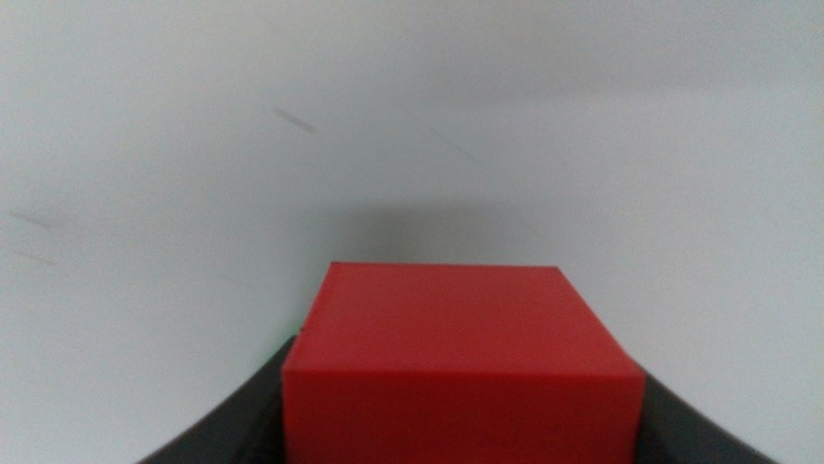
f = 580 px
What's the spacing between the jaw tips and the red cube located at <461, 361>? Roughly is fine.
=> ~4 centimeters.
